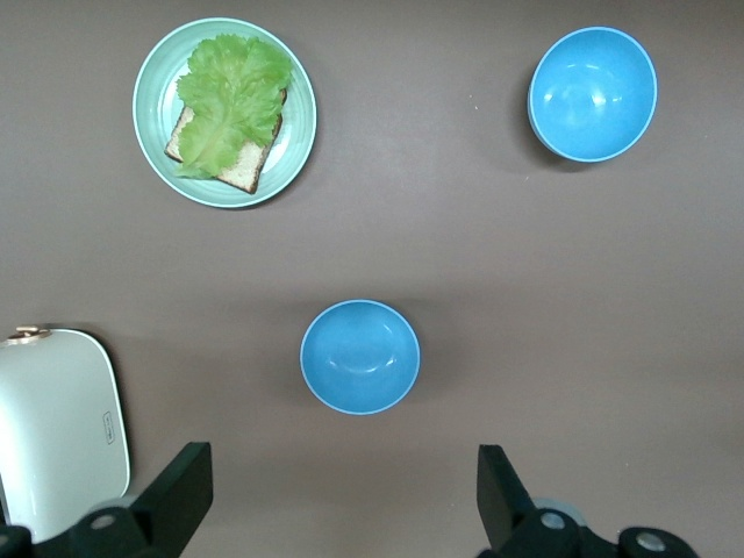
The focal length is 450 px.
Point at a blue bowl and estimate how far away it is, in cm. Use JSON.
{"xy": [593, 87], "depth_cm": 50.5}
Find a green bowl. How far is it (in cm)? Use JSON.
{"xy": [156, 104], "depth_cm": 50.0}
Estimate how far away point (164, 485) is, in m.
0.120
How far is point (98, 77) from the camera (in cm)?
50.5
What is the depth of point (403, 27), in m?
0.500
